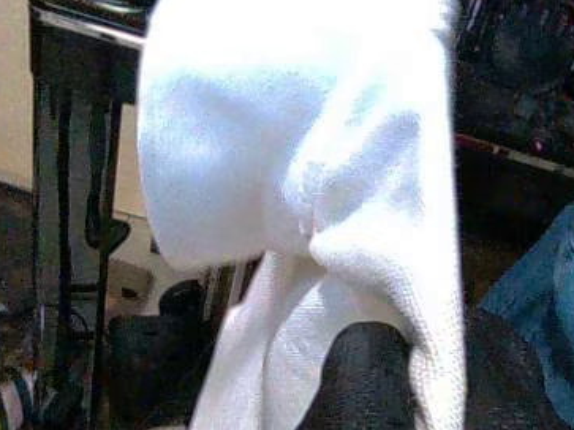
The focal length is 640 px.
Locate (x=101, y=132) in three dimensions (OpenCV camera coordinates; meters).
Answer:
(-0.202, -0.090, 0.740)

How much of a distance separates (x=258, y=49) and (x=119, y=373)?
3.331 ft

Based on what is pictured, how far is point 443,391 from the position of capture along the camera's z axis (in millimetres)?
69

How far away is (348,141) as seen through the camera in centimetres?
10.2

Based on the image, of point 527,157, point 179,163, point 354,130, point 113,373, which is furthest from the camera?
point 113,373

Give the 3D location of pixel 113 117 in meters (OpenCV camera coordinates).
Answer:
(-0.186, -0.103, 0.725)

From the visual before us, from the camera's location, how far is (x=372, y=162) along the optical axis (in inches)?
3.81

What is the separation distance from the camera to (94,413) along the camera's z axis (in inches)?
37.73

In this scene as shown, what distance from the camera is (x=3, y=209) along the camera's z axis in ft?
3.984

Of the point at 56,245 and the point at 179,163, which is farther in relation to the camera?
the point at 56,245

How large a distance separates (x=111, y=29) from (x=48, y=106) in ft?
0.386

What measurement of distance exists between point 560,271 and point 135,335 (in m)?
1.035

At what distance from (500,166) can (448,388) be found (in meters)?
0.601

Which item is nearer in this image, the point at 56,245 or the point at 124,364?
the point at 56,245

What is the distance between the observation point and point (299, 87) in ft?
0.371

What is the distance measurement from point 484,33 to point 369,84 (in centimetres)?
80.4

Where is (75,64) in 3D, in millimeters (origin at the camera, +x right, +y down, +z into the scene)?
(-211, -150, 683)

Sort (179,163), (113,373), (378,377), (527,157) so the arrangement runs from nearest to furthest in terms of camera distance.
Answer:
(378,377), (179,163), (527,157), (113,373)

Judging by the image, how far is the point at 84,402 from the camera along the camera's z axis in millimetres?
944

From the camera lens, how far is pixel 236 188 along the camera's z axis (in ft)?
0.427

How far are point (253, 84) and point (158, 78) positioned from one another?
0.063 ft

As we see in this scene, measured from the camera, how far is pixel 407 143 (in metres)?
0.092
